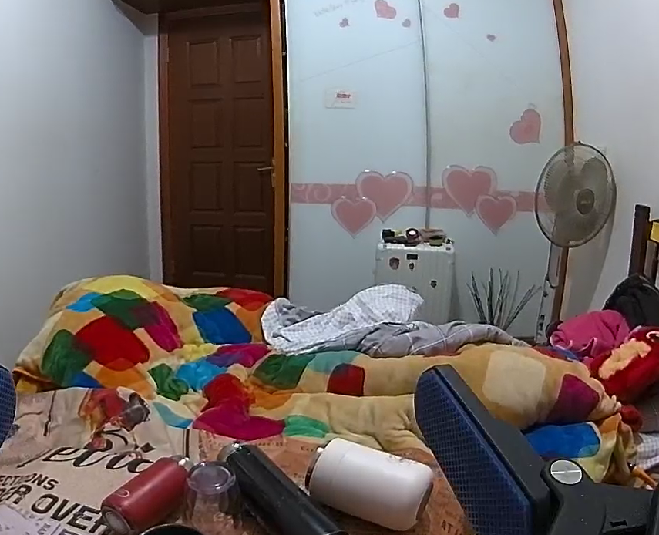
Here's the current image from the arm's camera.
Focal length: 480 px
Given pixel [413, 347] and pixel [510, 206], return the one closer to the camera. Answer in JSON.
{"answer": "pixel [413, 347]"}
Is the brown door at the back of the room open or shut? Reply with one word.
Shut
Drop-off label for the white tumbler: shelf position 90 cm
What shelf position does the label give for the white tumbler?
The label gives a shelf position of 90 cm.
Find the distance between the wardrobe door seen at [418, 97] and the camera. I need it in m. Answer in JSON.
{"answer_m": 2.26}
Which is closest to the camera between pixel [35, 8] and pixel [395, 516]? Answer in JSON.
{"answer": "pixel [395, 516]"}
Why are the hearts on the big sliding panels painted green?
The hearts on the panels are actually pink, not green.
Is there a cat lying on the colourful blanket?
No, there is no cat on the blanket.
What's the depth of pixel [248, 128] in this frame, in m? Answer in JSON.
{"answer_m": 2.91}
